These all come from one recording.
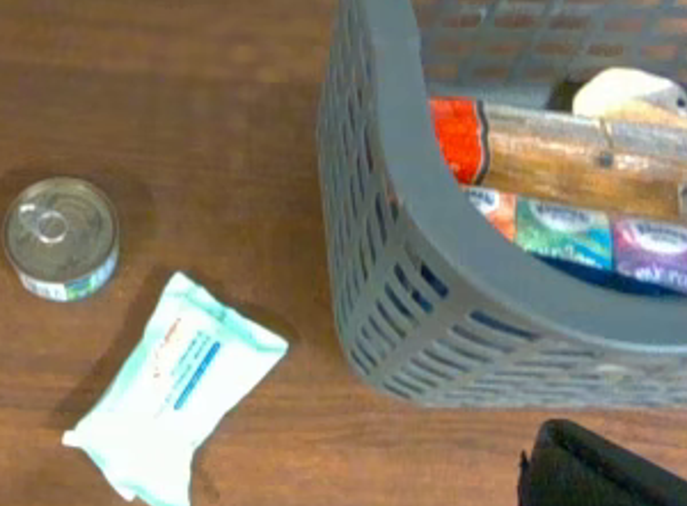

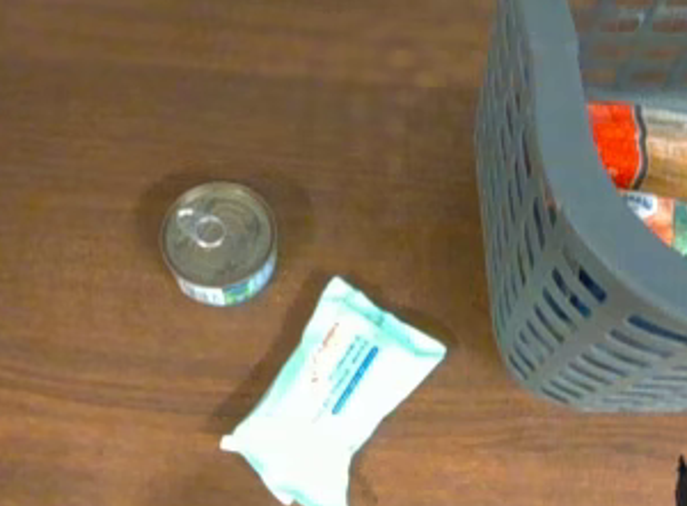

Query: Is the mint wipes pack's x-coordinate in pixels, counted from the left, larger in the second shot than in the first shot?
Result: yes
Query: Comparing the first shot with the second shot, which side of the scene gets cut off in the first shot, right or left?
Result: left
